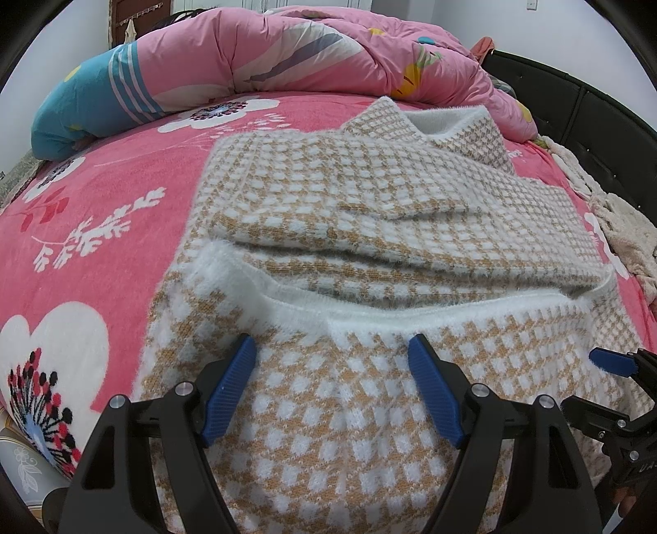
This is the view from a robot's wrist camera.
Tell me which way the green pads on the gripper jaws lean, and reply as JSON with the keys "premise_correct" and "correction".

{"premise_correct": false, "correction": "The pads on the gripper jaws are blue, not green."}

Which would the camera see as farther away: the surface at (481, 89) or the surface at (534, 336)? Answer in JSON.

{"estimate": "surface at (481, 89)"}

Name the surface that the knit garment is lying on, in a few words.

A bed with a pink floral cover

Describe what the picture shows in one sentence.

A beige and white checked knit garment lies on a pink floral bed cover, with black gripper jaws with blue pads in front of it and a rumpled pink and blue quilt behind.

